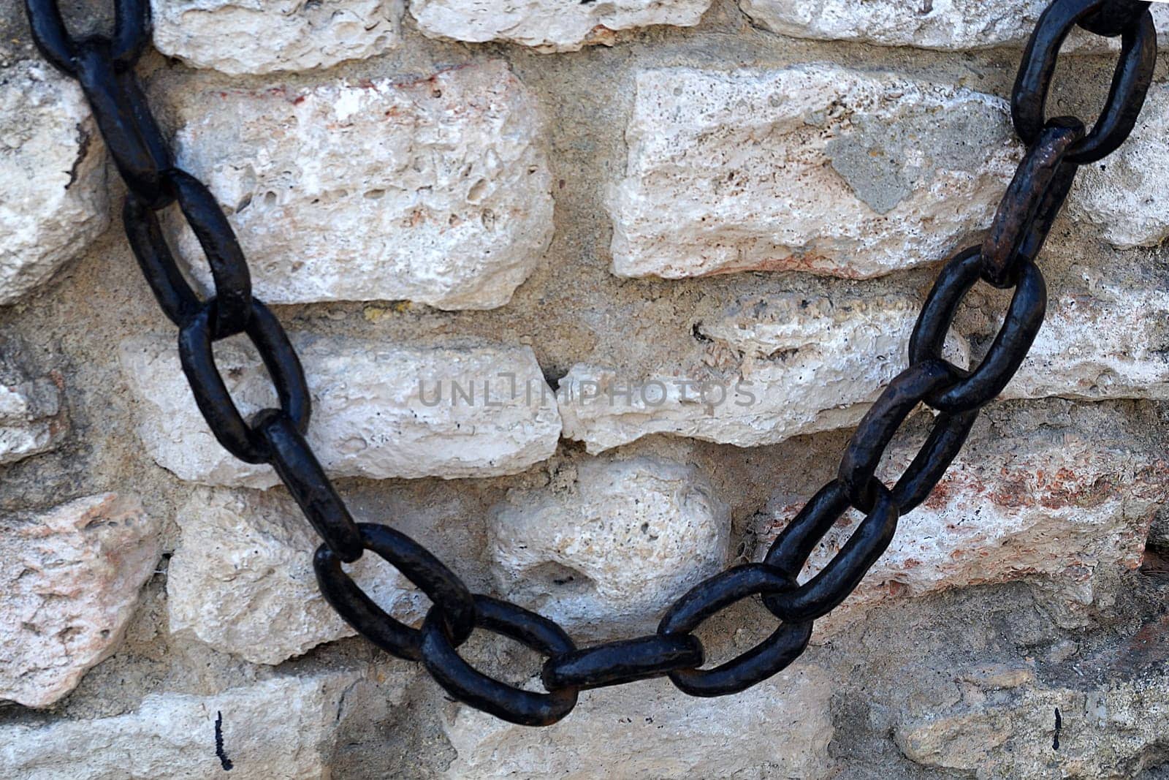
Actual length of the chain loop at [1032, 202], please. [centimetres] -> About 10.9 cm.
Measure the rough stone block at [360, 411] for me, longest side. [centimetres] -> About 26.1 cm.
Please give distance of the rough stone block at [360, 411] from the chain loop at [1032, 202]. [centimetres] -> About 42.6 cm.
